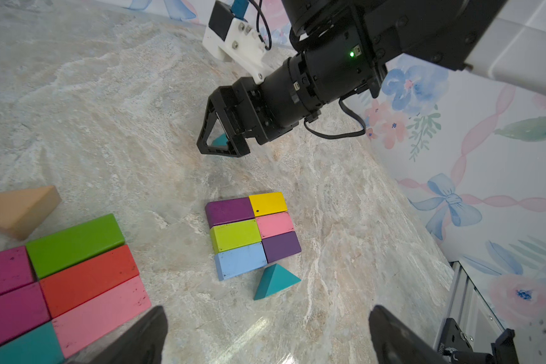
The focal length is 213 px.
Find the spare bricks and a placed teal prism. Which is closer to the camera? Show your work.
Spare bricks: at (88, 279), depth ≈ 17.6 cm
Placed teal prism: at (274, 280), depth ≈ 24.8 cm
Compare the depths: 17.6 < 24.8
Answer: spare bricks
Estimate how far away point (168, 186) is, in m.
0.258
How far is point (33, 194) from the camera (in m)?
0.169
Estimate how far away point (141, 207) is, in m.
0.234
